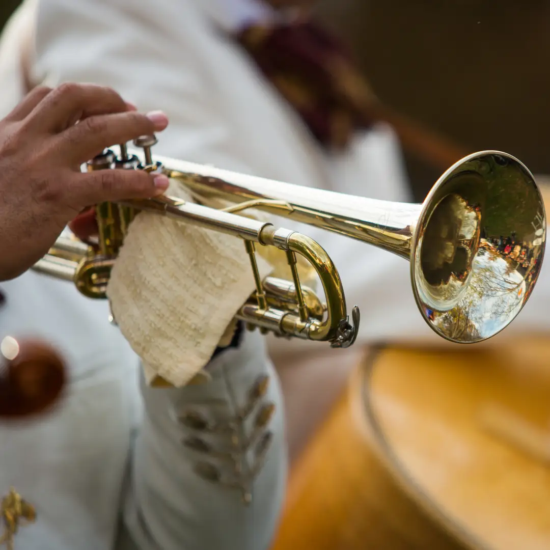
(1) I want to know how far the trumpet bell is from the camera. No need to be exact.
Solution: 63 cm
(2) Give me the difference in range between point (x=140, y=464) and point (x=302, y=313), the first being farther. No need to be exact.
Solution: 14 cm
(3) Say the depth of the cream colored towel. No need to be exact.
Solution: 64 cm
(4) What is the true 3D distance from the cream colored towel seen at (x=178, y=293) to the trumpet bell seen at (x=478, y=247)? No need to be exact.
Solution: 20 cm
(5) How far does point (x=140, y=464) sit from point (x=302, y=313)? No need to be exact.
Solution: 22 cm
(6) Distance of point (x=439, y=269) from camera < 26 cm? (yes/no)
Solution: No
